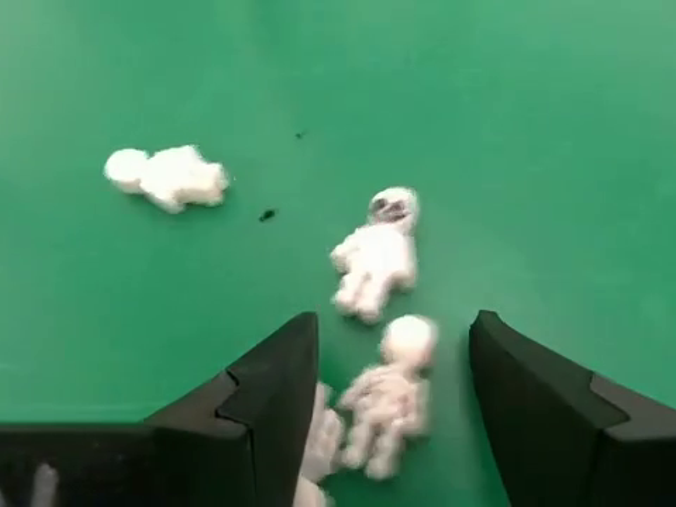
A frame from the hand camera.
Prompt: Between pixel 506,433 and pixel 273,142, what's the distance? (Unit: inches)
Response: 4.2 inches

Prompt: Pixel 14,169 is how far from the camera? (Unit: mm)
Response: 157 millimeters

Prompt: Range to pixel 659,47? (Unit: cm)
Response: 14.3 centimeters

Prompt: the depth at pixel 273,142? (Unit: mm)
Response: 147 millimeters

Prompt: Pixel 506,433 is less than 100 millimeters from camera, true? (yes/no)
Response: Yes

